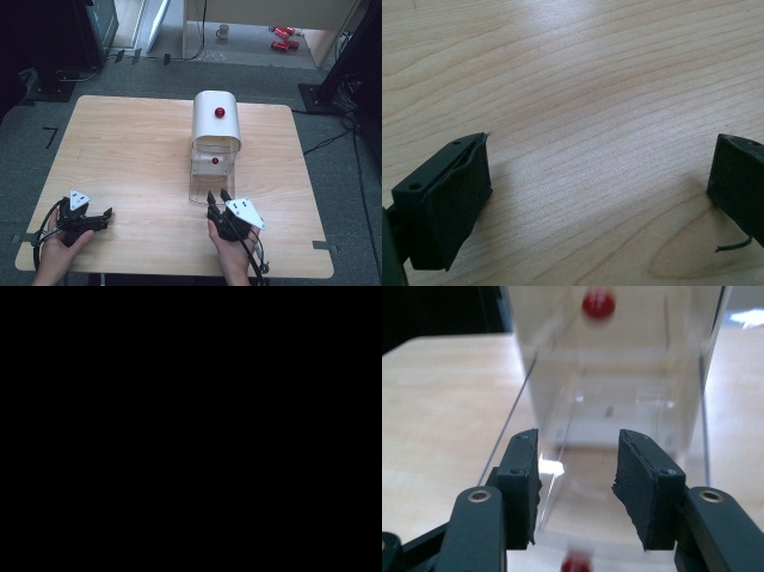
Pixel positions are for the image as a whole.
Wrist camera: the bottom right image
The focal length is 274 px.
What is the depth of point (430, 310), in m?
1.465
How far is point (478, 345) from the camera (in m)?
0.507
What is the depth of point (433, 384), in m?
0.412
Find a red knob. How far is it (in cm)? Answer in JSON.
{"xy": [576, 568], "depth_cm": 17.3}
